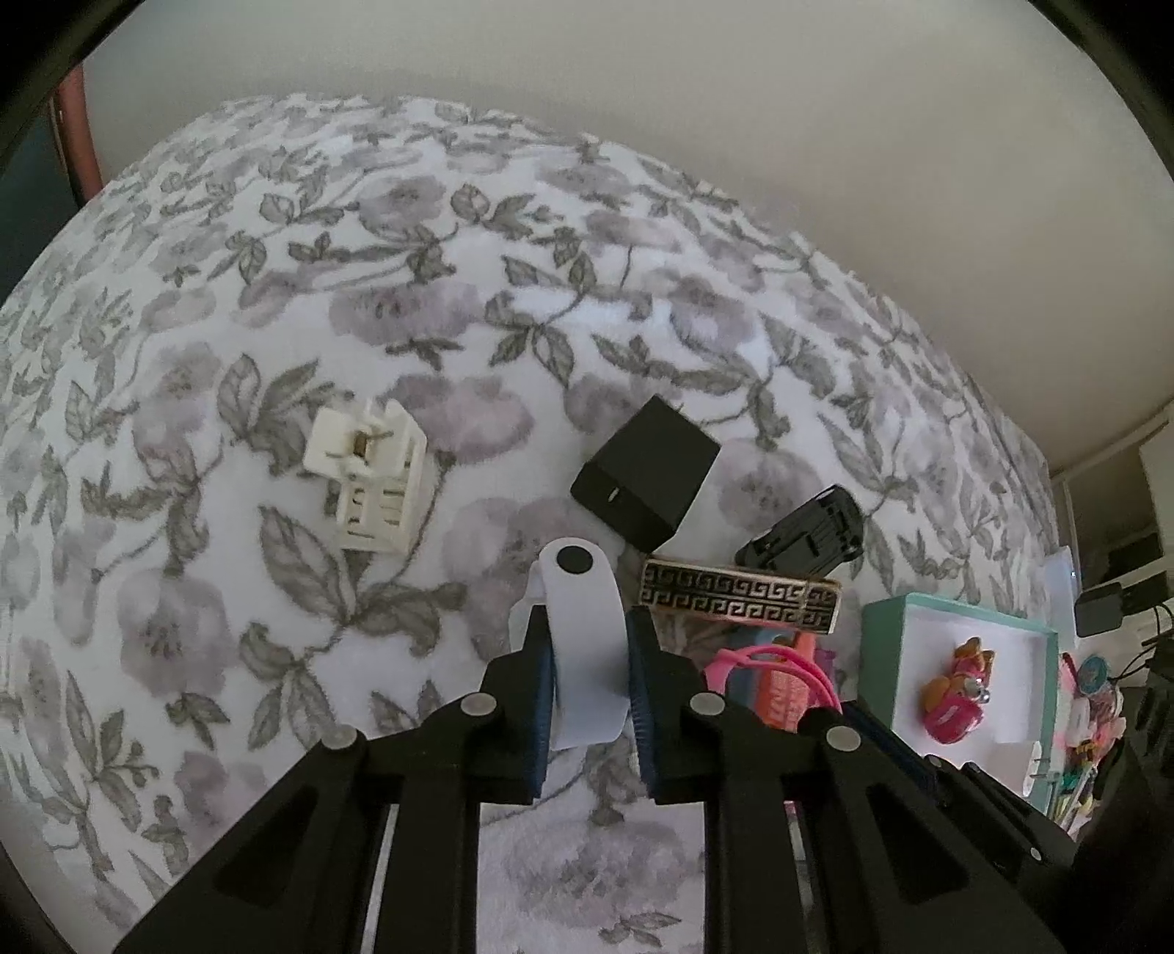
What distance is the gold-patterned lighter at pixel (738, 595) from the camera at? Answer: 159 millimetres
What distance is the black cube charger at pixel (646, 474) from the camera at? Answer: 167 millimetres
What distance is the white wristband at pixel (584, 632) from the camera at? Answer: 108 millimetres
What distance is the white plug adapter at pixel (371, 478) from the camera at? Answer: 129 millimetres
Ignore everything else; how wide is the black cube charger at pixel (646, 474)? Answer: 55 millimetres
